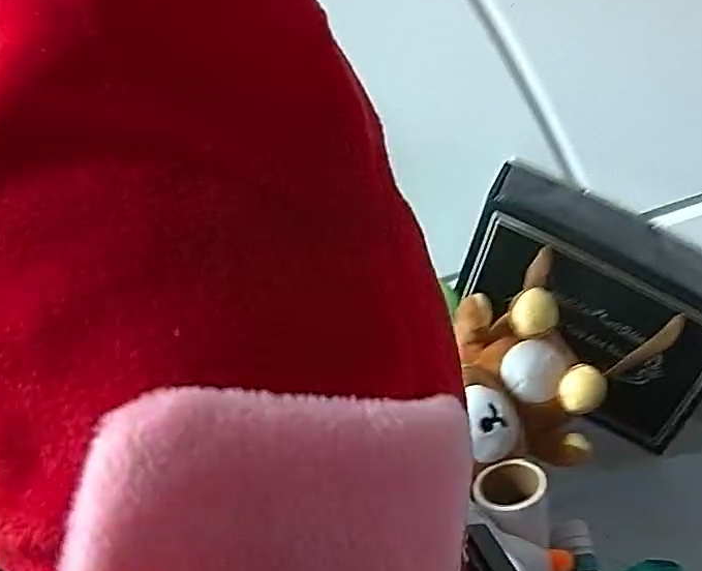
**Question:** Is it the case that the spot at pixel (557, 241) is closer to the camera than the spot at pixel (293, 54)?
**Answer:** No.

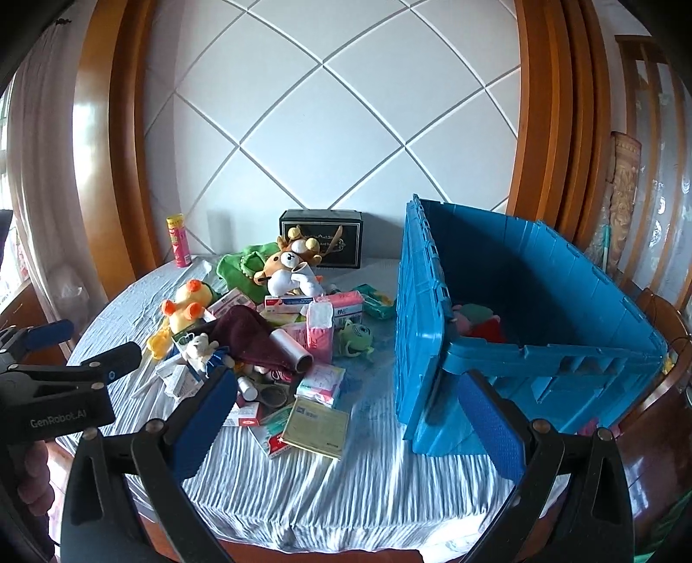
**Question:** Is it the case that the spot at pixel (307, 289) is closer to the camera than the spot at pixel (441, 374)?
**Answer:** No.

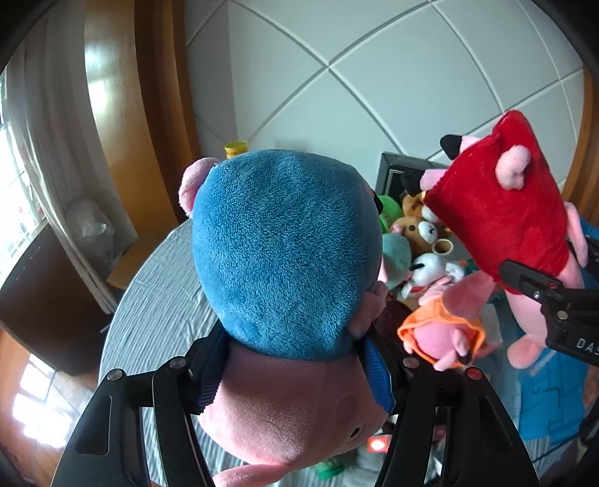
**Question:** Is it the case that the spot at pixel (394, 243) is closer to the camera than the spot at pixel (267, 258)?
**Answer:** No.

